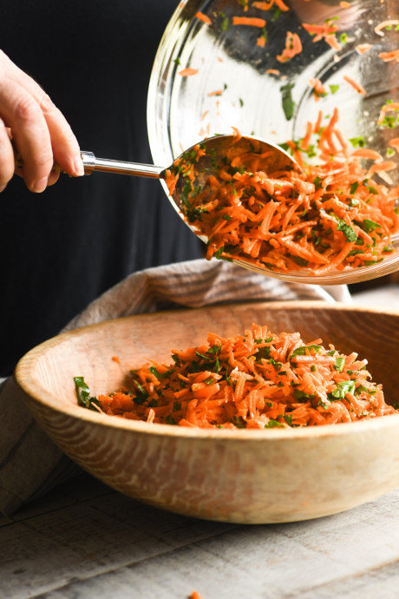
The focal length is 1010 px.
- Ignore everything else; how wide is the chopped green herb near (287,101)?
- 1.0 centimetres
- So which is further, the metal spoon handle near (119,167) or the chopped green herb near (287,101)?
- the chopped green herb
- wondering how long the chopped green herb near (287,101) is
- 3.0 centimetres
